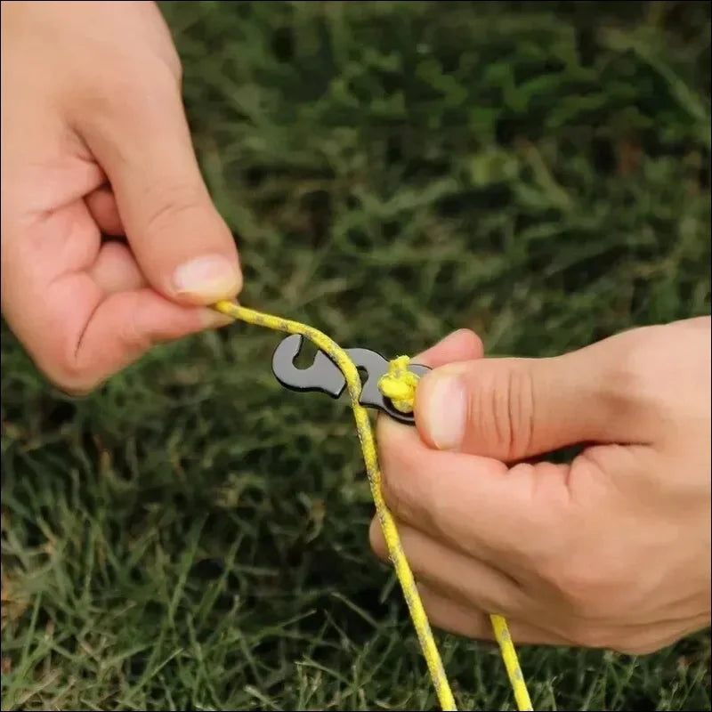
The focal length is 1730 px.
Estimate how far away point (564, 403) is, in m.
0.346
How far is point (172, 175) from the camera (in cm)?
46.1
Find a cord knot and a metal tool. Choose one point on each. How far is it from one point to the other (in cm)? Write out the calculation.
Cord knot: pixel (399, 384), depth ≈ 36.4 cm
Metal tool: pixel (335, 376), depth ≈ 38.1 cm
Offset across the image ≈ 1.4 cm
Depth offset = 38.1 - 36.4 = 1.7 cm
Distance = √(offset across the image² + depth offset²) = √(1.4² + 1.7²) = 2.2 cm
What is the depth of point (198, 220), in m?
0.453
